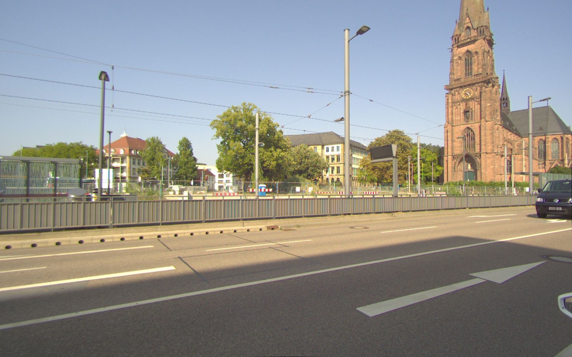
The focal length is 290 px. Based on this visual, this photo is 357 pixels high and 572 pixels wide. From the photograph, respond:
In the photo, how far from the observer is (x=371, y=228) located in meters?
10.3

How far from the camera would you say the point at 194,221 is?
10271 millimetres

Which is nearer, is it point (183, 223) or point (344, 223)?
point (183, 223)

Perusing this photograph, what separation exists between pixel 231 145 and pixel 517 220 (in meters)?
59.9

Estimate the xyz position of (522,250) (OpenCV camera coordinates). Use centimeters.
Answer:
(515, 148, 643)

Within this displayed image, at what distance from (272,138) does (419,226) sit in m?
68.9

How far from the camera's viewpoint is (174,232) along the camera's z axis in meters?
9.50

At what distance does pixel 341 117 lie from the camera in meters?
14.5

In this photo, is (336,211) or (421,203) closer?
(336,211)

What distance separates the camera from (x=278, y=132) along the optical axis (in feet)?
234

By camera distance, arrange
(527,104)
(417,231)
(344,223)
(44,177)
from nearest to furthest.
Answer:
(417,231)
(344,223)
(44,177)
(527,104)

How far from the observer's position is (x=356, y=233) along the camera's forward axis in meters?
9.04

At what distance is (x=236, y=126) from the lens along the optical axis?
232ft

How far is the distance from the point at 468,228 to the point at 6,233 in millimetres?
13722

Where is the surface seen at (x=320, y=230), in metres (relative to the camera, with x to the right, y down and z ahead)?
(1.09, 1.63, 10.00)

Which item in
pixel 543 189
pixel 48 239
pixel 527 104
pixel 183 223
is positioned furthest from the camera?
pixel 527 104

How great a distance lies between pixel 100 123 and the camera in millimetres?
9085

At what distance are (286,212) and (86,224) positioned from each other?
6962 millimetres

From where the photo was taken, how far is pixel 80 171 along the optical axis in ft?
56.9

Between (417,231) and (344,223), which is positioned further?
(344,223)

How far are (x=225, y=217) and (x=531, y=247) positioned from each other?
9.20 m

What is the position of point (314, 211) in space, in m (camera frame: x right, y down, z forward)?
(1.17, 1.33, 13.00)

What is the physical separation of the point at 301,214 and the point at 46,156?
44.9 feet
